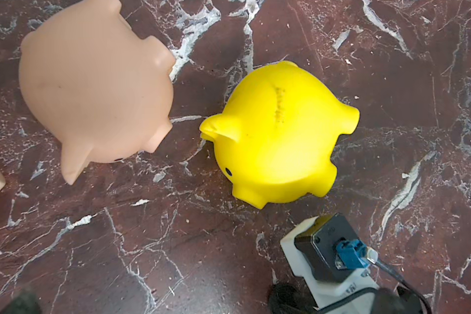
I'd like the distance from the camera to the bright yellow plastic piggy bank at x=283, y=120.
Its depth is about 25.4 centimeters.
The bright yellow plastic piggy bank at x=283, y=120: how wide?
Maybe 10.3 centimeters.
